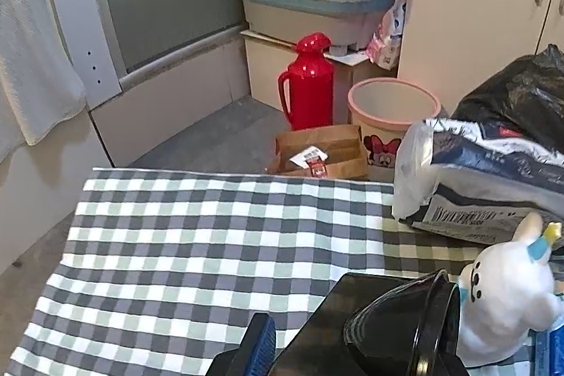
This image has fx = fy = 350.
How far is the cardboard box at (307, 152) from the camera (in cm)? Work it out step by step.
Real size: about 17.9 cm
Endpoints: (276, 152), (366, 152)
Size in pixels = 366 - 276 = 90 px
Depth = focal length * real size / size in pixels = 350 * 17.9 / 90 = 69.6 cm
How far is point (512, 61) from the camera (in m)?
0.664
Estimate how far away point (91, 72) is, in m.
0.743
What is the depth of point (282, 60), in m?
1.021
